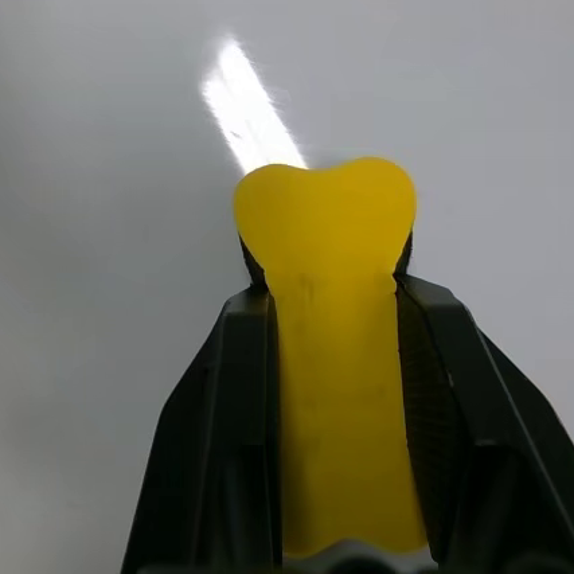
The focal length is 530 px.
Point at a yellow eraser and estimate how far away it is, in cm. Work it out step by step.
Pixel: (328, 334)
Opposite edges: (324, 170), (337, 542)
Apparent size = sqrt((337 - 324)**2 + (542 - 170)**2) = 372 px
True size ~ 6.1 cm
Distance = focal length * true size / apparent size = 530 * 6.1 / 372 = 8.7 cm
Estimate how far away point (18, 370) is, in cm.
11.3
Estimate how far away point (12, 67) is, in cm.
13.0
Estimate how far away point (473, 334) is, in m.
0.073
